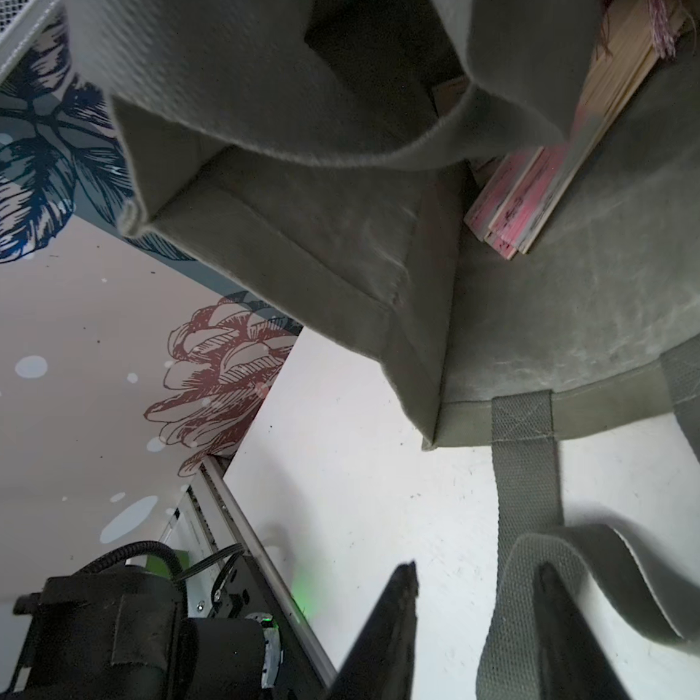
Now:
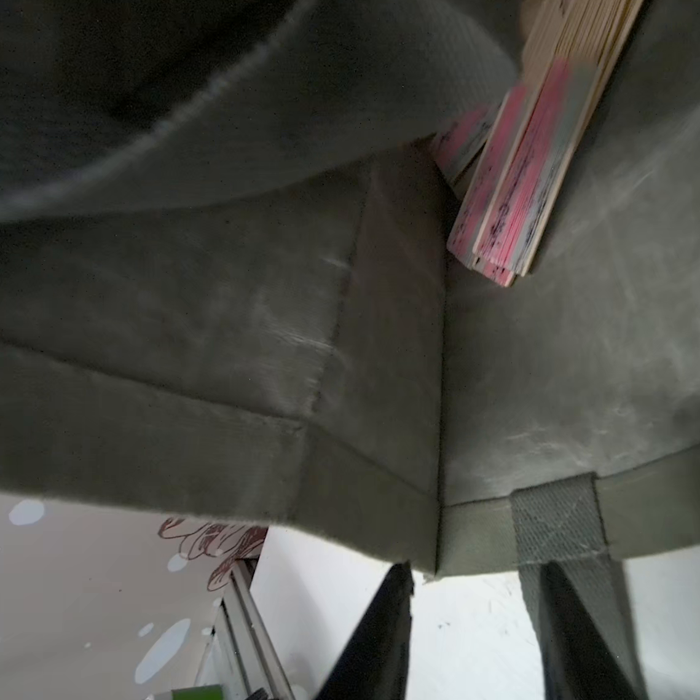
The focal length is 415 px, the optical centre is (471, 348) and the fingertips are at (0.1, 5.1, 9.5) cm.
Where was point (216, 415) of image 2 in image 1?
[345, 287]
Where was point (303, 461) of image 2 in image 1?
[388, 330]
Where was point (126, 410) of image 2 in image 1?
[306, 269]
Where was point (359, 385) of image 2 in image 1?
[412, 297]
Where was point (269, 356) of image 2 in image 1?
[370, 262]
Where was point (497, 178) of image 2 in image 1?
[516, 177]
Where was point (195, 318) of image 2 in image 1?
[335, 227]
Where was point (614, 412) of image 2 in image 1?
[571, 353]
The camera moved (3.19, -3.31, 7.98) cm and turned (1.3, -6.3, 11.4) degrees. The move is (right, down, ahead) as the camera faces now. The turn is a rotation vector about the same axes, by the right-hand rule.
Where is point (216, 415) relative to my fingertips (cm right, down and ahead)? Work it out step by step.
Same point in image 1: (345, 287)
Lens distortion: small
With the camera's turn undone = (345, 287) rotated by (-1.3, 6.3, -11.4) degrees = (385, 319)
Parallax in x = 385 − 216 = 169 px
Pixels from centre = 385 − 471 = -86 px
Depth = (focal length × move right − pixels from centre × move ahead) ÷ parallax = (415 × 3.19 − (-86) × 7.98) ÷ 169 = (1323.85 − (-686.28)) ÷ 169 = 2010.13 ÷ 169 = 11.9 cm
Right of the camera = (x − centre x) × depth ÷ focal length = (216 − 471) × 11.9 ÷ 415 = -7.3 cm
Down from the camera = (y − centre y) × depth ÷ focal length = (415 − 348) × 11.9 ÷ 415 = 1.9 cm
From the fingertips = (right, down, depth) − fingertips = (-7.3, 1.9, 11.9) − (0.1, 5.1, 9.5) = (-7.4, -3.2, 2.4) cm
If I closed now, would that point be between the fingertips? no
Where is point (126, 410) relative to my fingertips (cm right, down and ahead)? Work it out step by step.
Same point in image 1: (306, 269)
Lens distortion: small
With the camera's turn undone = (306, 269) rotated by (-1.3, 6.3, -11.4) degrees = (346, 310)
Parallax in x = 346 − 126 = 220 px
Pixels from centre = 346 − 471 = -125 px
Depth = (focal length × move right − pixels from centre × move ahead) ÷ parallax = (415 × 3.19 − (-125) × 7.98) ÷ 220 = (1323.85 − (-997.5)) ÷ 220 = 2321.35 ÷ 220 = 10.6 cm
Right of the camera = (x − centre x) × depth ÷ focal length = (126 − 471) × 10.6 ÷ 415 = -8.8 cm
Down from the camera = (y − centre y) × depth ÷ focal length = (410 − 348) × 10.6 ÷ 415 = 1.6 cm
From the fingertips = (right, down, depth) − fingertips = (-8.8, 1.6, 10.6) − (0.1, 5.1, 9.5) = (-8.9, -3.5, 1.1) cm
If I closed now, would that point be between the fingertips? no
